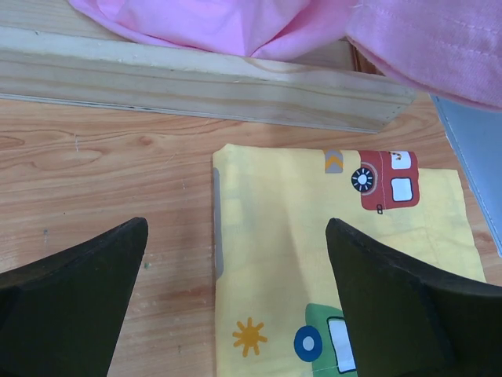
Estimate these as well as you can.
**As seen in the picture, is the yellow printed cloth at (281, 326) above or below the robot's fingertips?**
Below.

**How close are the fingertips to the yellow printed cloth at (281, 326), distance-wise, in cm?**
7.3 centimeters.

